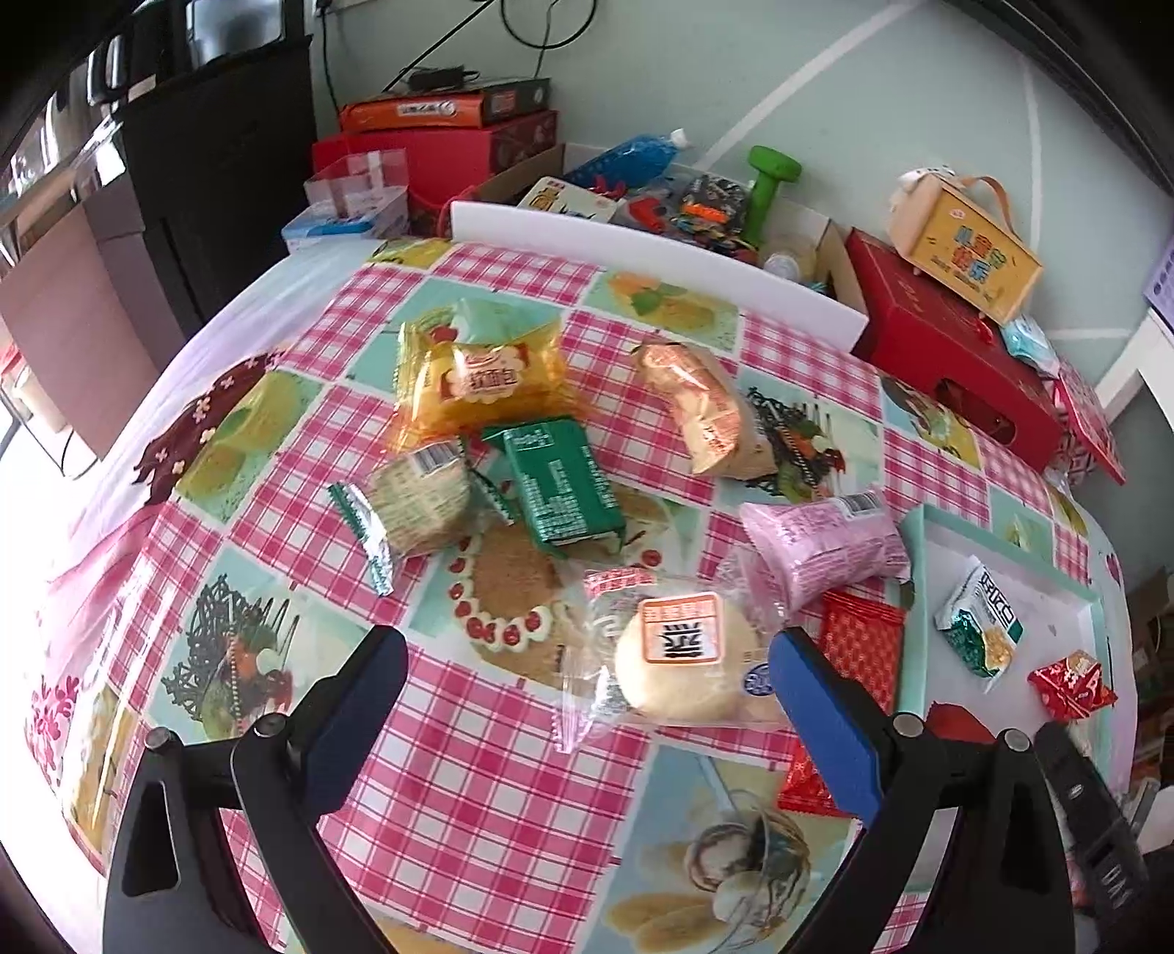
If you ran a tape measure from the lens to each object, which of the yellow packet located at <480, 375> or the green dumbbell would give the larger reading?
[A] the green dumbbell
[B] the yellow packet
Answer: A
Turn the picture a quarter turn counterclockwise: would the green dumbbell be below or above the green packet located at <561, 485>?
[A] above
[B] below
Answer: A
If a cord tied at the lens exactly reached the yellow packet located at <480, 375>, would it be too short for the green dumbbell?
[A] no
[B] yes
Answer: B
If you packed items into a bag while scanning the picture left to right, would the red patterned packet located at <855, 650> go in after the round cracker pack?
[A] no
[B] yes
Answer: B
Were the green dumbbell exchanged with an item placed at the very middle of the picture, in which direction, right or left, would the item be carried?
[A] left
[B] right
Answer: B
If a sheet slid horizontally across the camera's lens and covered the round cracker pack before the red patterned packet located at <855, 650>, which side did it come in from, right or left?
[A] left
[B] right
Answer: A
